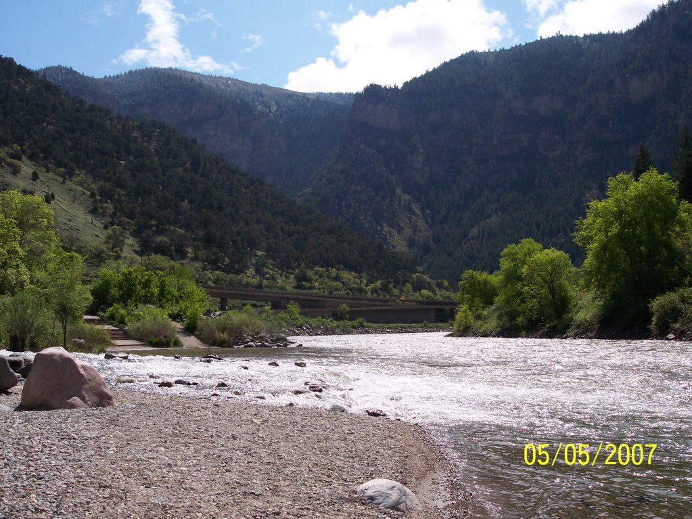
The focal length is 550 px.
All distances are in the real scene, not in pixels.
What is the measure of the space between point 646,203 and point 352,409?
41.2m

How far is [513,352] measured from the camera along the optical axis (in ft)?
127

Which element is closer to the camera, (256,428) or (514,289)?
(256,428)

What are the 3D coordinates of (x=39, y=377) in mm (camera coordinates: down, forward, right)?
(2951, 13768, -7635)

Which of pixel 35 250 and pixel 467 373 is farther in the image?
pixel 35 250

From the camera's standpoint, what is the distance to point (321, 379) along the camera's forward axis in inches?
968

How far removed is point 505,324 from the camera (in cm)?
6707

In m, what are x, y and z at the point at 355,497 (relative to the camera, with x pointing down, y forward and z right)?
(3.53, 8.20, 0.14)

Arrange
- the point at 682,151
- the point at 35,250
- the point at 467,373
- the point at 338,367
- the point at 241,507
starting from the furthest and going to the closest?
the point at 682,151, the point at 35,250, the point at 338,367, the point at 467,373, the point at 241,507

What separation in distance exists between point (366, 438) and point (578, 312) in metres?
48.6

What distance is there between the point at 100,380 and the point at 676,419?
15.0 meters

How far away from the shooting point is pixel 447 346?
51.5 metres

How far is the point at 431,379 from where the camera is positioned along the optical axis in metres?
24.3

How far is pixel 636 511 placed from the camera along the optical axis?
26.9 feet

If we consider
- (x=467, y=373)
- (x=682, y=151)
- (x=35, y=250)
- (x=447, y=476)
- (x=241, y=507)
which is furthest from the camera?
(x=682, y=151)

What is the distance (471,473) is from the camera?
10.2 meters

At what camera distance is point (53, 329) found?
108 ft

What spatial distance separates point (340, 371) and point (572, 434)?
16.5 metres

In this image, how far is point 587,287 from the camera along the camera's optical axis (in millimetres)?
52452

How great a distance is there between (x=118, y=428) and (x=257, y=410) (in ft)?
15.3

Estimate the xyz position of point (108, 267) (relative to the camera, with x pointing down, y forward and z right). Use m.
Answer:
(1.11, 74.92, -32.19)

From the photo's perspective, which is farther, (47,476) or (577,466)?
(577,466)

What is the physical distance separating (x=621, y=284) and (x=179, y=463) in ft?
155
